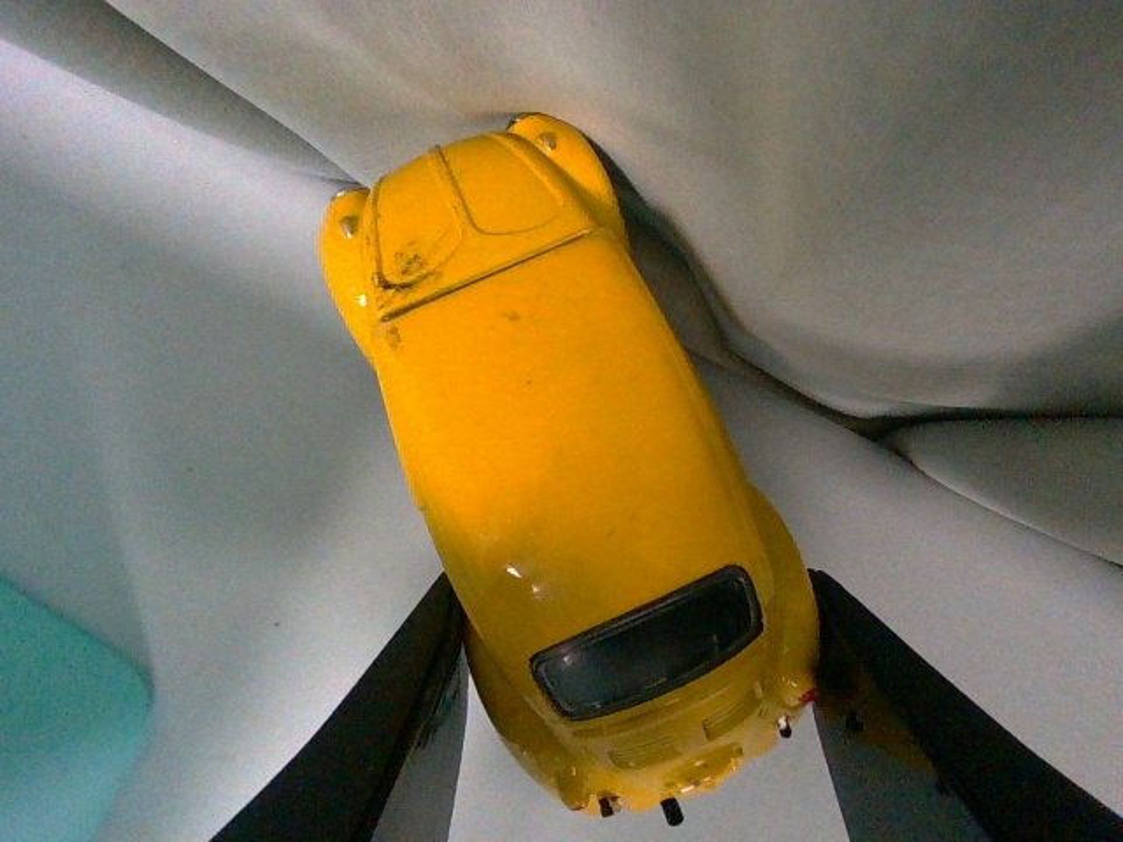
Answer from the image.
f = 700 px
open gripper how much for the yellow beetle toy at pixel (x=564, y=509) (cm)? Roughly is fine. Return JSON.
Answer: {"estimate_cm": 3}
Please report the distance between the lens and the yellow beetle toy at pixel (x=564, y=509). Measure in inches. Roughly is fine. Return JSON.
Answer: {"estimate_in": 3}
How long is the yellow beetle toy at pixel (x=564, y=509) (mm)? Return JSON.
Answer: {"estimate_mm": 83}
